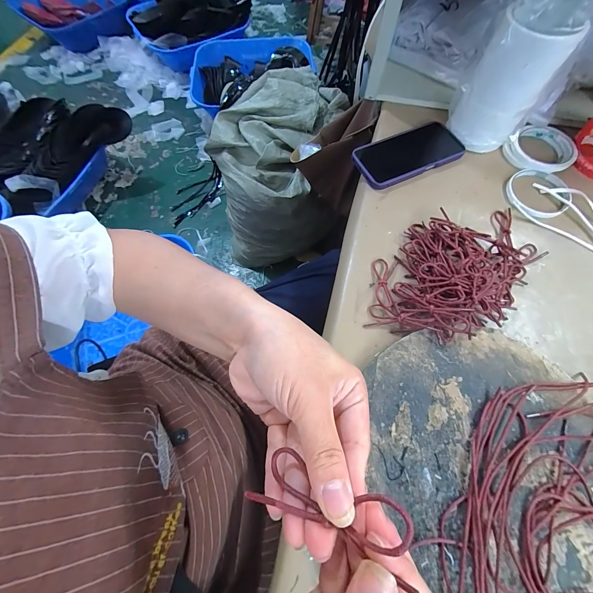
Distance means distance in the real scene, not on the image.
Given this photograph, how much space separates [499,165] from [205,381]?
1.745 ft

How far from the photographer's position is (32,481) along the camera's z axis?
0.17 m

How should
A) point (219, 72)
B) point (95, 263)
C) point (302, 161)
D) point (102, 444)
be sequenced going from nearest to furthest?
1. point (102, 444)
2. point (95, 263)
3. point (302, 161)
4. point (219, 72)

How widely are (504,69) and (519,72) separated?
0.02 m

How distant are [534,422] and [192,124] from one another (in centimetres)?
156.1

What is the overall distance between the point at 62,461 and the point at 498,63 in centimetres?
57.2

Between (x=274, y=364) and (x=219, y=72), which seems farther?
(x=219, y=72)

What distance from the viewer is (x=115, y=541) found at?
0.19m

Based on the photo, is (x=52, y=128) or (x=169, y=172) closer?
(x=52, y=128)

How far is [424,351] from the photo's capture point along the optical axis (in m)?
0.31

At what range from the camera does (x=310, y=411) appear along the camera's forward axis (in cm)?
14.9

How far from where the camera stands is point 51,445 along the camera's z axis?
0.18 m

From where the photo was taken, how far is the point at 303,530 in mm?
140

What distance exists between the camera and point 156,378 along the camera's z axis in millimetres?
361

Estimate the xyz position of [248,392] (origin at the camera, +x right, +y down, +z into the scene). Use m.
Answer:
(-0.031, 0.061, 0.185)

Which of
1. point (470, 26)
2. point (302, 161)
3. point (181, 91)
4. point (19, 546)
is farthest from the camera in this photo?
point (181, 91)

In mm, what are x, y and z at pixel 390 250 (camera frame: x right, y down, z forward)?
(124, -61, 368)

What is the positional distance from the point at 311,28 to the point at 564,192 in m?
1.50

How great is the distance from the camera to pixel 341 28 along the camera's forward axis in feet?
2.87

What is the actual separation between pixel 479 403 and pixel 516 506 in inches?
3.38

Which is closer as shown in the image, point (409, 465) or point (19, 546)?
point (19, 546)

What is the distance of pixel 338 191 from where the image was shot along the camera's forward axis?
0.69 metres

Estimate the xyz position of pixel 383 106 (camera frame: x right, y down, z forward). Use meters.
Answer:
(0.150, -0.327, 0.468)
